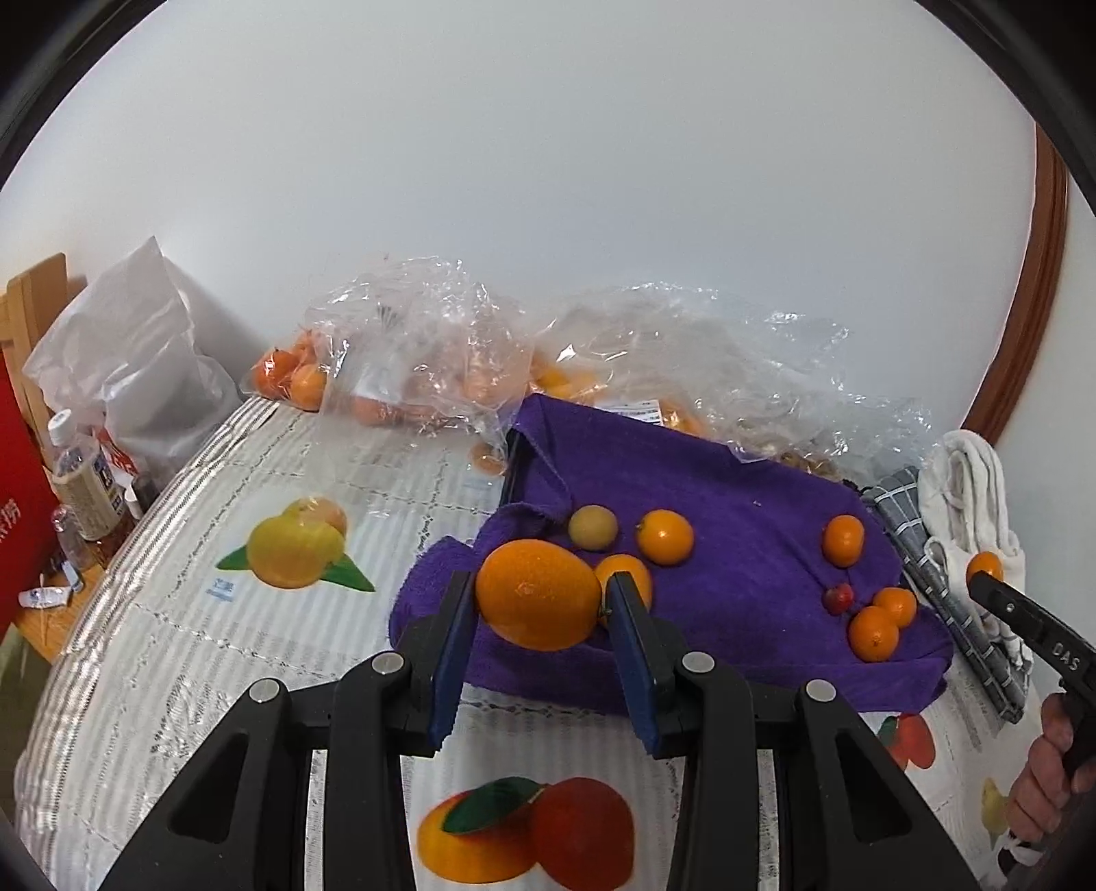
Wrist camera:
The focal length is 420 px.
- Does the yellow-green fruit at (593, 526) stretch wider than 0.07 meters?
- no
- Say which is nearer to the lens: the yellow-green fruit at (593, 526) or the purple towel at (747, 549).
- The yellow-green fruit is nearer the lens.
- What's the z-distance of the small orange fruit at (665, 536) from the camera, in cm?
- Around 23.1 centimeters.
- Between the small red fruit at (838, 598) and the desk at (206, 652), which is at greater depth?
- The small red fruit lies farther out.
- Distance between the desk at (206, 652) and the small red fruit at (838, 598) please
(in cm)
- Straight line: 36.9 centimeters.
